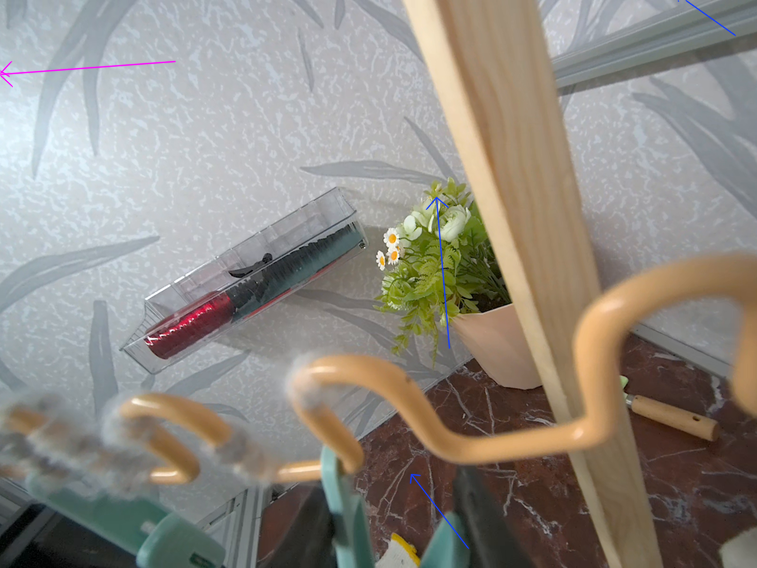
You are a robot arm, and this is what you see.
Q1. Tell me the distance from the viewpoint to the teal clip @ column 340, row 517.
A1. The teal clip @ column 340, row 517 sits about 74 millimeters away.

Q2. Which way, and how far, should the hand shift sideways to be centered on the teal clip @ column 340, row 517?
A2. Roughly 13 millimeters to the left for the teal clip @ column 340, row 517.

